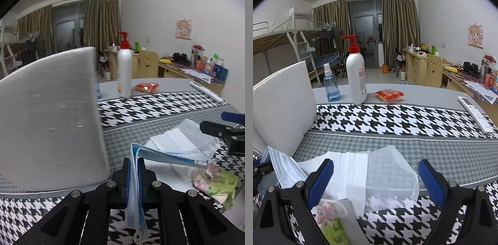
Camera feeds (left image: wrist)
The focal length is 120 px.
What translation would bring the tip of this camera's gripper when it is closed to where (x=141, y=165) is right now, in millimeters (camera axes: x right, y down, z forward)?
(4, -6, -32)

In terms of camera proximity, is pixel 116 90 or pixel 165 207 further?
pixel 116 90

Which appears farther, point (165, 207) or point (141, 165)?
point (141, 165)

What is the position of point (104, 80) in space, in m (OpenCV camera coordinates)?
(-0.452, -1.030, 2.693)

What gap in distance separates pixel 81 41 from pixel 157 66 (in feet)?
10.437

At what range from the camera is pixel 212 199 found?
108 millimetres

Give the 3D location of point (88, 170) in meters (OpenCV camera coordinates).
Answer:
(-0.040, 0.055, 0.121)

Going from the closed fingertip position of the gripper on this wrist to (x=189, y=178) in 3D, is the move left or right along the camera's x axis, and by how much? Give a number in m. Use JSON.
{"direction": "right", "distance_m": 0.091}

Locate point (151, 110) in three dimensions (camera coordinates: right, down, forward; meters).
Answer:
(0.075, -0.031, 0.294)

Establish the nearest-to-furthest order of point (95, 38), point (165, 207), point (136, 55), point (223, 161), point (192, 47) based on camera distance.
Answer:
1. point (165, 207)
2. point (223, 161)
3. point (192, 47)
4. point (136, 55)
5. point (95, 38)

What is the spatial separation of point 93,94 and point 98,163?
0.255 ft

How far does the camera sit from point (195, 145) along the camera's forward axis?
198 mm

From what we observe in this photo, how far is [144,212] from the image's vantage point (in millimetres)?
114

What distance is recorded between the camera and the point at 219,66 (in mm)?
746

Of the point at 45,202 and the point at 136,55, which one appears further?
the point at 136,55

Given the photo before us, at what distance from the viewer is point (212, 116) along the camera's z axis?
0.280 m

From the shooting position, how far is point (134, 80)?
472 millimetres

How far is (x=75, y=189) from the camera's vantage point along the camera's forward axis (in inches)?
5.52

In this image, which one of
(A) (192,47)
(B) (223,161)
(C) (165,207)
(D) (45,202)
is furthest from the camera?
(A) (192,47)

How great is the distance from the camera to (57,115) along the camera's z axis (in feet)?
0.233

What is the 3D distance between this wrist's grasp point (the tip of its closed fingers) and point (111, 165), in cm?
6.0

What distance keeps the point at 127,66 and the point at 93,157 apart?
0.257 m

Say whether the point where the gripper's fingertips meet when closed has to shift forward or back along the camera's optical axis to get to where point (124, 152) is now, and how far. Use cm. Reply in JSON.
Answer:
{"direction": "forward", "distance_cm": 6.8}

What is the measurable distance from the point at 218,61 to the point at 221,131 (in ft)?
4.126

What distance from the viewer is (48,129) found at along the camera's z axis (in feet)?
0.243

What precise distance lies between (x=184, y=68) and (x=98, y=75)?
2681 millimetres

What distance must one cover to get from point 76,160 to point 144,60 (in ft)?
4.141
